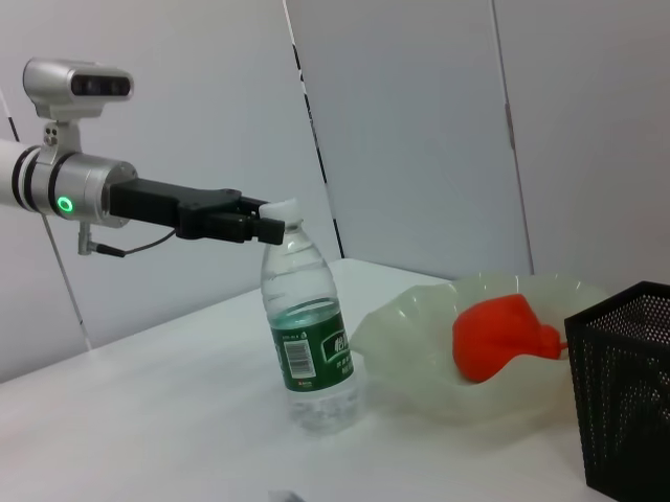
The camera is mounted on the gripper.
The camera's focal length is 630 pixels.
Prompt: The spot at pixel (23, 275) closer than 45 centimeters to the lens? True or false?
Response: False.

Prompt: For the spot at pixel (39, 300) and the bottle at pixel (311, 346), how much farther from the camera is the first? (Unit: centimeters)
Response: 35.4 centimeters.

Prompt: In this photo, does the spot at pixel (518, 392) lie less than 100 centimeters from the point the shot was taken from? True or false?
Response: True.

Prompt: how far away is the spot at pixel (570, 432) from the camera in this shot
(Unit: centimeters)
Response: 44.5 centimeters.

Prompt: The spot at pixel (75, 48) — depth? (Unit: centimeters)
Response: 82.7 centimeters.

